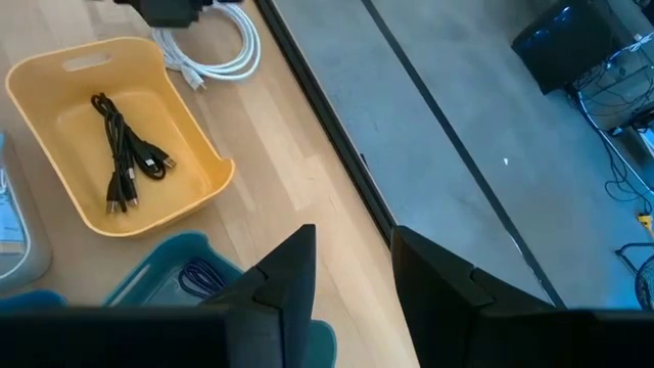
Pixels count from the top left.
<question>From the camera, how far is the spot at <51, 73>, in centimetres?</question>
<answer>about 33.9 cm</answer>
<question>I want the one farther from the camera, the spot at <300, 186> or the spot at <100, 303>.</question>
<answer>the spot at <300, 186></answer>
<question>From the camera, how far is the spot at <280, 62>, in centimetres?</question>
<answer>about 52.3 cm</answer>
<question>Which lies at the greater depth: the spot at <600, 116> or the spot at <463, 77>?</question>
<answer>the spot at <600, 116></answer>
